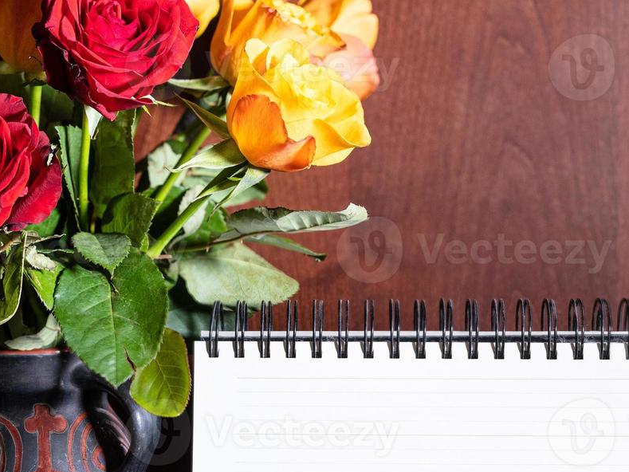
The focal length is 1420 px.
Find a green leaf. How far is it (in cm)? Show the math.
Location: (290, 220)
Edge pixels: (216, 240), (367, 216)
Apparent span = √((367 − 216)² + (240 − 216)²) = 153 px
True span ≈ 6.6 cm
Distance = focal length × true span / apparent span = 1420 × 6.6 / 153 = 61.3 cm
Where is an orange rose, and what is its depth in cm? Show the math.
Location: (292, 110)
Edge pixels: (239, 70), (349, 153)
Apparent span = √((349 − 239)² + (153 − 70)²) = 138 px
True span ≈ 5.6 cm
Distance = focal length × true span / apparent span = 1420 × 5.6 / 138 = 57.6 cm
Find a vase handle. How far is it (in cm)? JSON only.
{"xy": [136, 450], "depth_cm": 61.3}
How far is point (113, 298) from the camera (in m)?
0.586
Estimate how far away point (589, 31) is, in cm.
75.2
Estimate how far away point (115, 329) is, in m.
0.577
